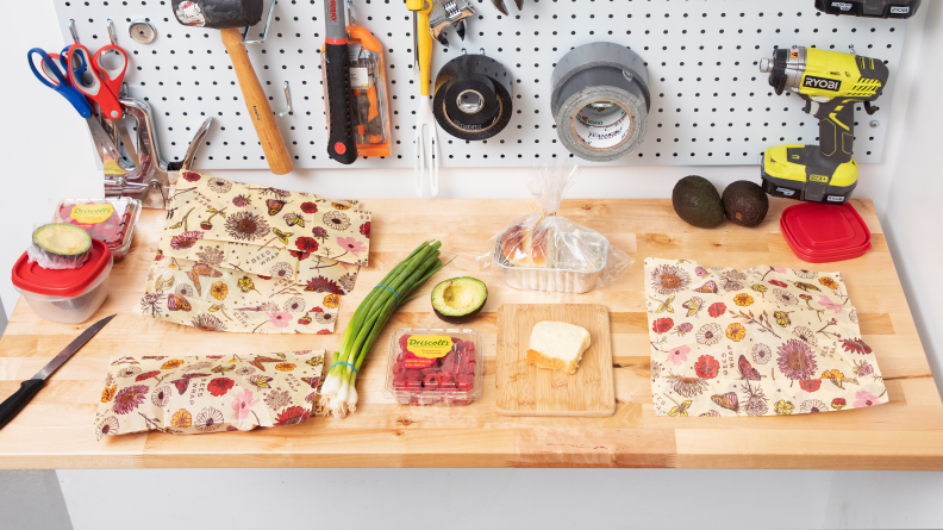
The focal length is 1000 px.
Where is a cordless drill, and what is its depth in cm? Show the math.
Position in the image: (832, 114)
Opposite edges: (806, 200), (834, 51)
Apparent size = √((834 − 806)² + (200 − 51)²) = 152 px
Physical size ≈ 19.0 cm
Distance = focal length × physical size / apparent size = 1000 × 19.0 / 152 = 125.0 cm
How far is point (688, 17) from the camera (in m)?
1.260
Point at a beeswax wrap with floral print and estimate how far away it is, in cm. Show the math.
Position in the image: (755, 342)
Opposite edges: (650, 323), (876, 363)
Apparent size = √((876 − 650)² + (363 − 323)²) = 230 px
Physical size ≈ 27.2 cm
Distance = focal length × physical size / apparent size = 1000 × 27.2 / 230 = 118.3 cm
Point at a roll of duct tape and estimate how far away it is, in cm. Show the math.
Position in the image: (600, 101)
Opposite edges: (600, 43), (601, 161)
Apparent size = √((601 − 600)² + (161 − 43)²) = 118 px
Physical size ≈ 14.7 cm
Distance = focal length × physical size / apparent size = 1000 × 14.7 / 118 = 124.6 cm
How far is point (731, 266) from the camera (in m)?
1.294
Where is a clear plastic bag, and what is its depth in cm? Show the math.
Position in the image: (553, 243)
Opposite edges: (524, 216), (601, 286)
Apparent size = √((601 − 524)² + (286 − 216)²) = 104 px
Physical size ≈ 13.3 cm
Distance = focal length × physical size / apparent size = 1000 × 13.3 / 104 = 127.9 cm
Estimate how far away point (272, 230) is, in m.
1.299
